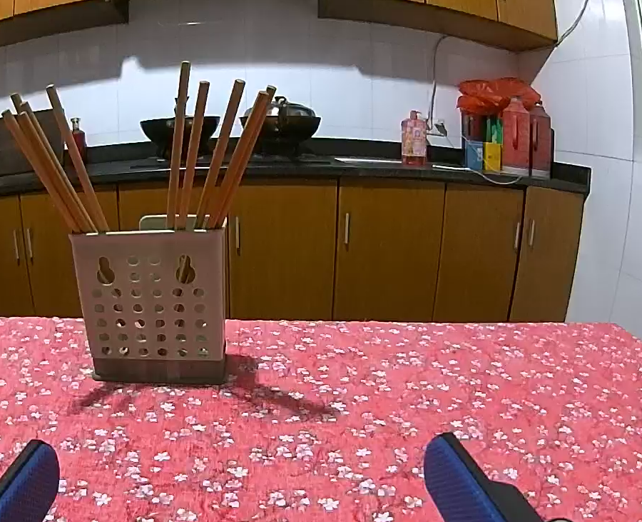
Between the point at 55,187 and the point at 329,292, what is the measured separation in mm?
1374

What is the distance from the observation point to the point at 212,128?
5.526ft

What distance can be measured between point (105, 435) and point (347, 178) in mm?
1352

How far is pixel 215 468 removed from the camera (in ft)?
0.91

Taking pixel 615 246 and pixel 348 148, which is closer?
pixel 615 246

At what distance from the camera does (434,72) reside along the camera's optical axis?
82.19 inches

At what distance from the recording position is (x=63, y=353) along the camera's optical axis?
1.347ft

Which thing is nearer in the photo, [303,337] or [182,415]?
[182,415]

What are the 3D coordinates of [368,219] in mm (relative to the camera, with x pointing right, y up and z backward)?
(174, 151, -1599)

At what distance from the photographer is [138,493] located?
24.0cm

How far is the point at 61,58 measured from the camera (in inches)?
67.31

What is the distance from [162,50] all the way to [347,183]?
3.648 ft

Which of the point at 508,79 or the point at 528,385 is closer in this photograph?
the point at 528,385

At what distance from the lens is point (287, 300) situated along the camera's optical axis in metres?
1.62

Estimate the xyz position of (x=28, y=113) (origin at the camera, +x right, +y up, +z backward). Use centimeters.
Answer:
(-21.5, 12.1, -27.0)

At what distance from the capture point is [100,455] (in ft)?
0.89

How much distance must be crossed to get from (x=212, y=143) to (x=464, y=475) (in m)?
1.81
